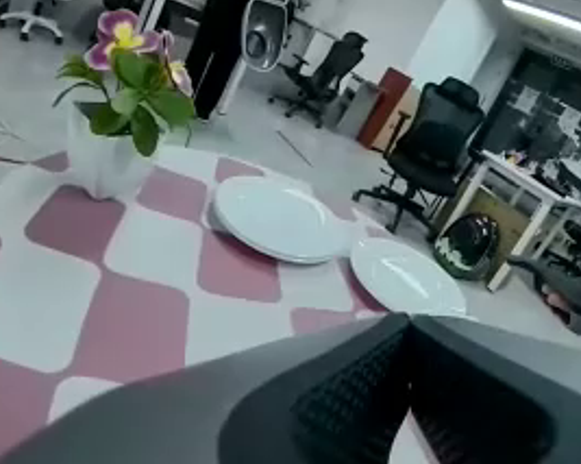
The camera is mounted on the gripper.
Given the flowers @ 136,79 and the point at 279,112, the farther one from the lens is the point at 279,112.
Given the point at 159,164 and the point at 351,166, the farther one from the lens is the point at 351,166.
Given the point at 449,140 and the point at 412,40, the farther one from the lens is the point at 412,40.
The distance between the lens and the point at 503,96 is 12.8 feet.
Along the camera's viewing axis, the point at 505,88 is 12.7 feet out.
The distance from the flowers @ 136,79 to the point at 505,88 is 17.4 feet.
